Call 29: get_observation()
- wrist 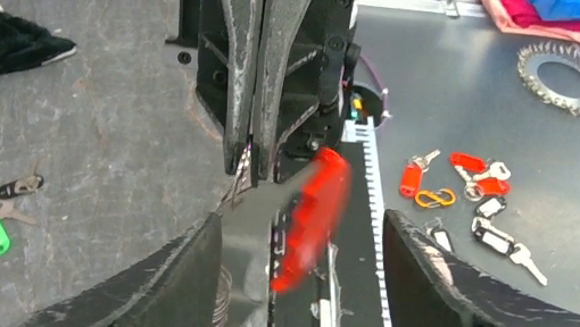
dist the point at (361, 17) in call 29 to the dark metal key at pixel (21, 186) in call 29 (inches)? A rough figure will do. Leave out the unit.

22

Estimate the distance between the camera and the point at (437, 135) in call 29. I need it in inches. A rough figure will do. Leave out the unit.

26

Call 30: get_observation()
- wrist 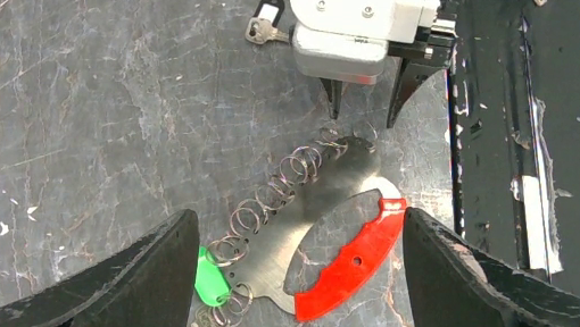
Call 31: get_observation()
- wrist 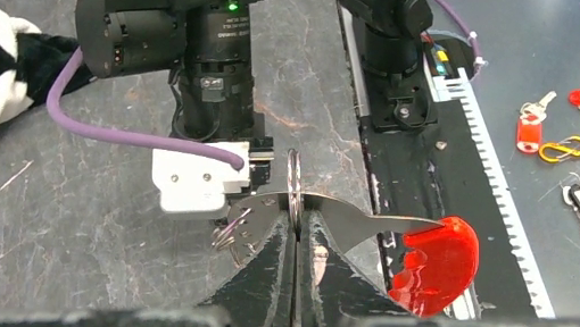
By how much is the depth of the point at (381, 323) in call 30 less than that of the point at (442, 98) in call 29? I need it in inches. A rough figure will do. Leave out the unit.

15

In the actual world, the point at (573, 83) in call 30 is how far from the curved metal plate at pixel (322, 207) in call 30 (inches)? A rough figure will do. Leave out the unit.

9

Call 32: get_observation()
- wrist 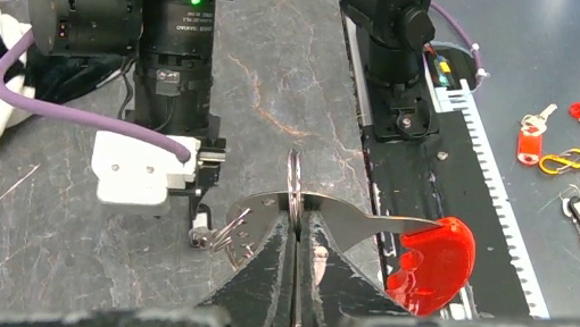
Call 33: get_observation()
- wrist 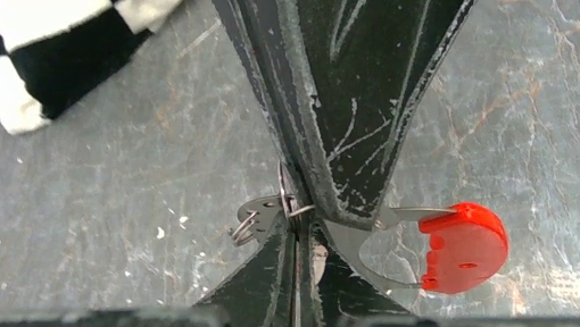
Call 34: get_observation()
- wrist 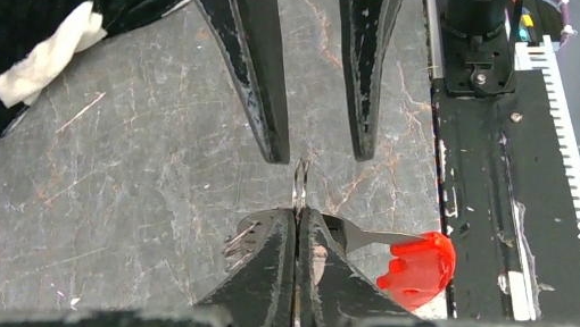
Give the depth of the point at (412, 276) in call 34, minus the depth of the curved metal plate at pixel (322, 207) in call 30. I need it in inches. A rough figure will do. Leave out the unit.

-7

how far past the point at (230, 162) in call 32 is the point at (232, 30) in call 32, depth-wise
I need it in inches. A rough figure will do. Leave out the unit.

5

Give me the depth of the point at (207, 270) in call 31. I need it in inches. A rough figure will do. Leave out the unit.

18

